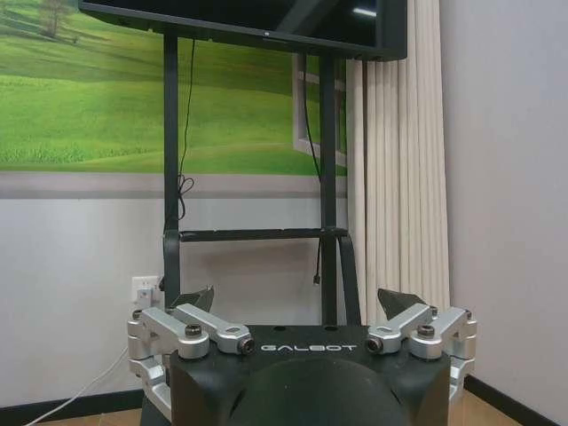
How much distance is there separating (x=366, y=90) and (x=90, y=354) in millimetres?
1289

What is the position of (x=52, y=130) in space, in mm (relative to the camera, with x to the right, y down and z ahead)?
(-710, -268, 1072)

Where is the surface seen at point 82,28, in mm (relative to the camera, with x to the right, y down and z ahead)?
(-630, -597, 1090)

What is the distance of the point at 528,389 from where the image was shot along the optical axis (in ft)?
3.423

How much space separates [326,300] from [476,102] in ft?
2.814

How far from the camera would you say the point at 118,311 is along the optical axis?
112.9 centimetres

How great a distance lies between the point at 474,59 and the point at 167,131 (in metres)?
1.060

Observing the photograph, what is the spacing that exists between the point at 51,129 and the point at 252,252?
75.3 cm

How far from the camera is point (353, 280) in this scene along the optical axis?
1.064m

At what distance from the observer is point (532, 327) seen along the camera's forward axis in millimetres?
1026

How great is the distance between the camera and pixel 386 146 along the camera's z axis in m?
1.229

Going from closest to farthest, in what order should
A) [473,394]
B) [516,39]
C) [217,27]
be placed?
[217,27] → [516,39] → [473,394]

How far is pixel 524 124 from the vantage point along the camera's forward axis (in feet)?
3.375

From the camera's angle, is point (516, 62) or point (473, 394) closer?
point (516, 62)

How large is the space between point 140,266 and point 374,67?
1056mm

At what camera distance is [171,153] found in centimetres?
103.2

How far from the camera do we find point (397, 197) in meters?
1.239

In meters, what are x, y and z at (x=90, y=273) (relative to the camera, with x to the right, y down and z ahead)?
(-0.610, 0.183, 1.106)

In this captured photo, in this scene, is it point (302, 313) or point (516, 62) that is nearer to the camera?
point (516, 62)

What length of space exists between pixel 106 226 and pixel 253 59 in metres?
0.768

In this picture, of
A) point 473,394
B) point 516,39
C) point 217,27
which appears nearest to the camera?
point 217,27

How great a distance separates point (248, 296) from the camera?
1.244 meters
